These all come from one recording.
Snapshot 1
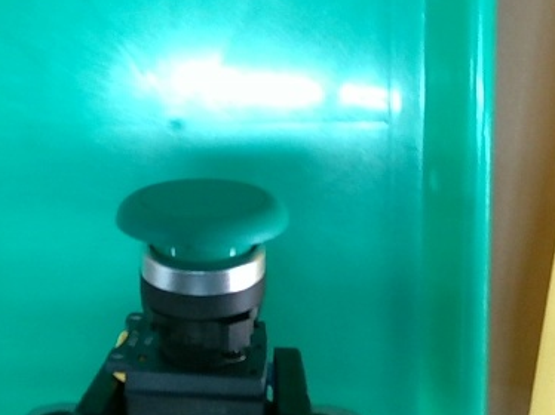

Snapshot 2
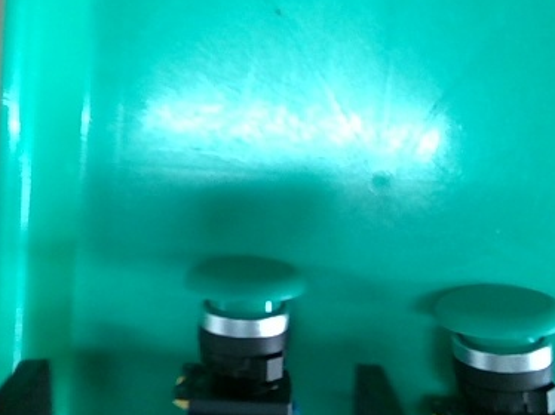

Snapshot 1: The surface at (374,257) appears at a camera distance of 252 millimeters.
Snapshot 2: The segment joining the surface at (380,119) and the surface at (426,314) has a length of 70 millimeters.
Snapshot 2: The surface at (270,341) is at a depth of 176 millimeters.
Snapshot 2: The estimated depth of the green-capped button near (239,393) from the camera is 179 millimeters.
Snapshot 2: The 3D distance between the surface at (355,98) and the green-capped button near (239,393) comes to 105 millimeters.
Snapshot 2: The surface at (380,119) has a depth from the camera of 200 millimeters.
